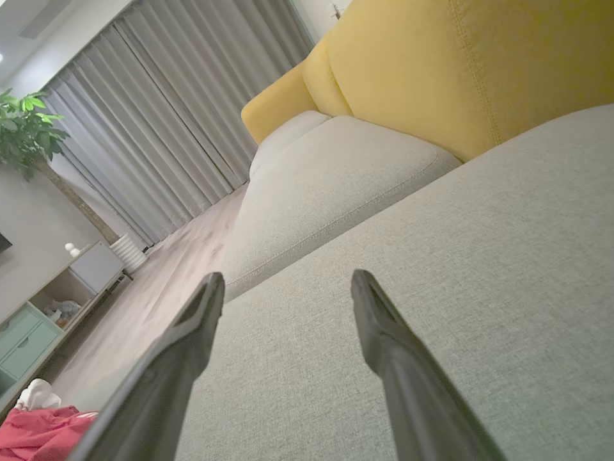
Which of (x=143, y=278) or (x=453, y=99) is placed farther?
(x=143, y=278)

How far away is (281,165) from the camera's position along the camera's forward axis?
1.152 meters

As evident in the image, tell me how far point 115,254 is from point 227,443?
315.0 centimetres

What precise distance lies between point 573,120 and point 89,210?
11.875ft

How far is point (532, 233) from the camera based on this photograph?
0.260 m

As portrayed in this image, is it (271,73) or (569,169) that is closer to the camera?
(569,169)

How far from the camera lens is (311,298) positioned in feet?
1.111

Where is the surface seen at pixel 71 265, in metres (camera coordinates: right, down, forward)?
(-1.884, 0.273, 2.352)

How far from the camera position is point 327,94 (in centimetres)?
172.6

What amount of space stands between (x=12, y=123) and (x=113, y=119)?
99.0 centimetres

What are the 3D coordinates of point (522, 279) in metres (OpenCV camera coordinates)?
(0.151, 0.035, 0.228)

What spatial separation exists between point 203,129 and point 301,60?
124.7 centimetres

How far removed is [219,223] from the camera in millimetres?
2738

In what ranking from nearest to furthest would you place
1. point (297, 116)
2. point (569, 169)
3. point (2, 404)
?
point (569, 169)
point (2, 404)
point (297, 116)

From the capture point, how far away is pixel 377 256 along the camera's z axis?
34.6 cm

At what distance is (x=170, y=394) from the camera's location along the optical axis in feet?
0.213

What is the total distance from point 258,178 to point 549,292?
3.810ft

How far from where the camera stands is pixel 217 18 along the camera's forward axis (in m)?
3.119

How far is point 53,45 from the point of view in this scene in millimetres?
3040

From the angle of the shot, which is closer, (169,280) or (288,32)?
(169,280)

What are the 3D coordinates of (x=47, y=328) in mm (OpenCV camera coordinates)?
(-1741, 654, 1917)

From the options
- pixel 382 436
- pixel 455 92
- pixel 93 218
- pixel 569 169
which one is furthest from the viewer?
pixel 93 218

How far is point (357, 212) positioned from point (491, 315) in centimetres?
40.0
